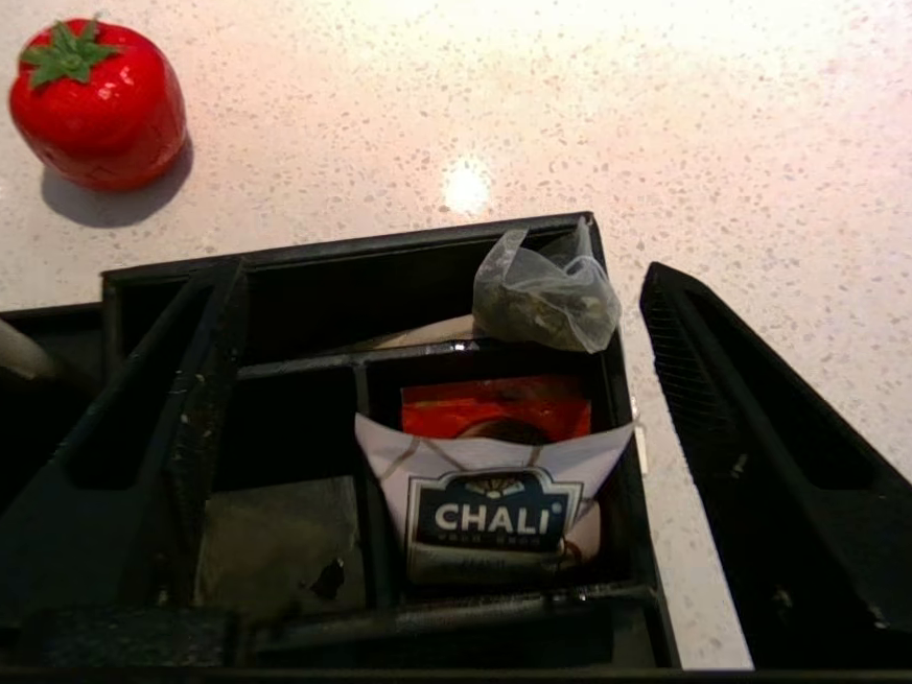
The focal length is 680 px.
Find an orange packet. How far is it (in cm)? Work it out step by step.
Position in the image: (496, 406)
Opposite edges: (400, 420), (590, 404)
Span in the image = sqrt((590 - 400)**2 + (420 - 404)**2) = 191 px
True span ~ 6.1 cm
Distance = focal length * true span / span in the image = 680 * 6.1 / 191 = 21.7 cm
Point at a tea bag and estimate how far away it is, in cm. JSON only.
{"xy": [545, 293], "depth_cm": 19.7}
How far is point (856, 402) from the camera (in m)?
0.28
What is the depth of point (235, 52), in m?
0.36
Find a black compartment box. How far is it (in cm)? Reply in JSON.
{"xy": [307, 454], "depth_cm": 25.8}
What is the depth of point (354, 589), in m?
0.26
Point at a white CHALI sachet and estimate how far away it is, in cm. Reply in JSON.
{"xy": [494, 511], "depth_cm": 19.9}
